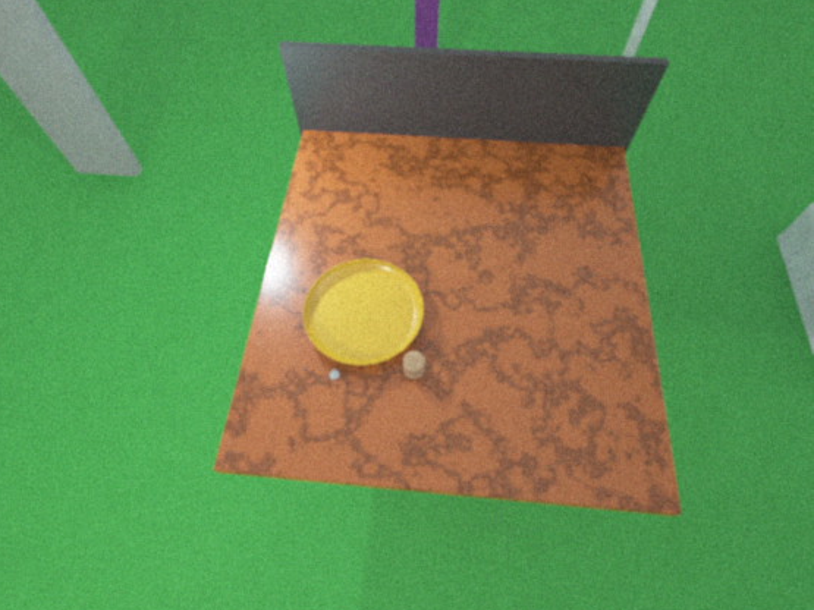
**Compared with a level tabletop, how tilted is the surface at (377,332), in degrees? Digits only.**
0

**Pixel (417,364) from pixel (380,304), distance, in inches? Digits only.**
6.5

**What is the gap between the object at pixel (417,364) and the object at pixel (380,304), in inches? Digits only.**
0.6

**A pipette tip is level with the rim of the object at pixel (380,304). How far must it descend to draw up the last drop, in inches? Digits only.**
0.8

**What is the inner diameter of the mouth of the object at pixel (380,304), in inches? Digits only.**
9.3

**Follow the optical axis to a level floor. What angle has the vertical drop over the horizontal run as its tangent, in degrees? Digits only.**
60

